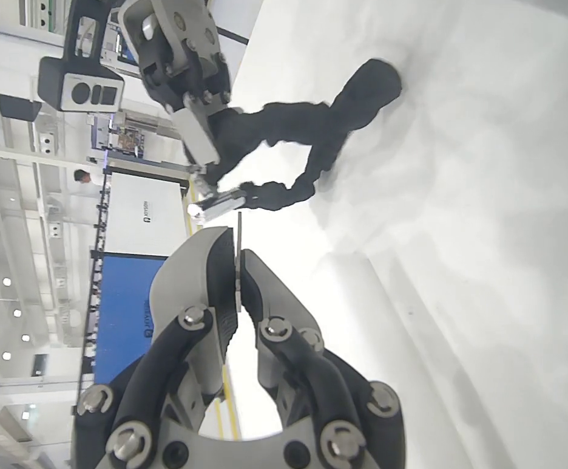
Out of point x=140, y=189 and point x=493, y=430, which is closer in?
Point x=493, y=430.

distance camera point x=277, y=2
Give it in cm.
52.1cm.

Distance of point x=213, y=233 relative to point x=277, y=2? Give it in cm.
57.2cm.

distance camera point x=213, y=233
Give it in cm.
12.3cm.

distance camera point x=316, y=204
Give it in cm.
36.6cm.

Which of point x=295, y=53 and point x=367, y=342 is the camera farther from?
Point x=295, y=53.

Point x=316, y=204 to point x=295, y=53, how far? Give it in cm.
25.2cm.

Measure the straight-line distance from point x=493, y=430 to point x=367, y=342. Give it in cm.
9.0cm.

